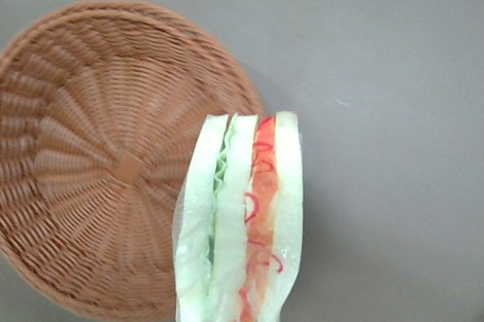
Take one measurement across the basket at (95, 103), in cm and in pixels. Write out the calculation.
Actual span ≈ 28.6 cm
Opposite edges: (38, 290), (163, 8)
Span in pixels = sqrt((163 - 38)^2 + (290 - 8)^2) = 308 px
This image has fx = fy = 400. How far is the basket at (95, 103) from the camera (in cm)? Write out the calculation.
Distance from the camera = focal length * actual span / span in pixels = 400 * 28.6 / 308 = 37.1 cm
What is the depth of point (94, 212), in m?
0.413
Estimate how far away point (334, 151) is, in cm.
38.7
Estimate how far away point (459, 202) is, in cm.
38.1
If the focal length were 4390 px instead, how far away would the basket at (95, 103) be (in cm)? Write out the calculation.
Distance from the camera = focal length * actual span / span in pixels = 4390 * 28.6 / 308 = 407.6 cm
